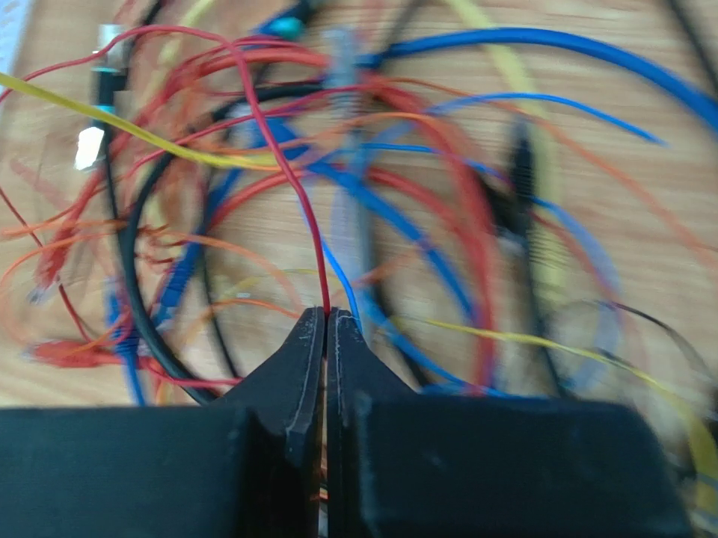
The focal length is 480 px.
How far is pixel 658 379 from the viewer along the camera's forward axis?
195 mm

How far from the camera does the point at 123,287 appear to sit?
244 mm

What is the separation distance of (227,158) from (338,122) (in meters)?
0.060

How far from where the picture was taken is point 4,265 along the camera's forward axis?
0.893ft

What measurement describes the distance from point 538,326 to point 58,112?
0.291 m

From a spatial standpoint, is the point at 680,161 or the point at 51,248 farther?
the point at 51,248

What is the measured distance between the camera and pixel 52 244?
0.850ft

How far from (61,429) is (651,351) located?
0.215 meters

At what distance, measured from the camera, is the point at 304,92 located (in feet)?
0.762

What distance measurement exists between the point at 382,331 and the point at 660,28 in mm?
175

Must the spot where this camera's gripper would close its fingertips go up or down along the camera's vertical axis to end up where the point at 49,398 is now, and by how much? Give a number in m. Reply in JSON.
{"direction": "down", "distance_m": 0.055}

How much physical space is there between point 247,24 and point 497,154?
0.496 ft

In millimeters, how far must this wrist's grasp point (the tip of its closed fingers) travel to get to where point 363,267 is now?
76

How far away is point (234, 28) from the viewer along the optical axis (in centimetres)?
25.7

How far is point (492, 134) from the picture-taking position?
221 mm

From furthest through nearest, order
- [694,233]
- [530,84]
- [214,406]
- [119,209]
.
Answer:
[119,209] → [530,84] → [694,233] → [214,406]

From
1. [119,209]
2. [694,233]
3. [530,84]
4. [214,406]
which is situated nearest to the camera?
[214,406]

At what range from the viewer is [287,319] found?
0.231 metres

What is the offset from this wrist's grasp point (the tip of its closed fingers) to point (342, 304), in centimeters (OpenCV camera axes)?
(0.4, 0.0, 7.5)

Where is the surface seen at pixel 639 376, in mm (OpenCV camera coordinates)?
(110, 42, 197)

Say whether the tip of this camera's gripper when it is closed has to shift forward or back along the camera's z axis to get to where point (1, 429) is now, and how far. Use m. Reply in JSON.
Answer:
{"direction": "back", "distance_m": 0.117}

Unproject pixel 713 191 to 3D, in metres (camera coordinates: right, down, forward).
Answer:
(0.141, -0.031, 0.200)

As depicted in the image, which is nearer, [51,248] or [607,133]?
[607,133]

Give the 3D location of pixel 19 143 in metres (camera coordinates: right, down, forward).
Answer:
(-0.210, -0.078, 0.281)

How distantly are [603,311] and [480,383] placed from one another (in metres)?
0.058

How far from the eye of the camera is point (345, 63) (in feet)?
0.731
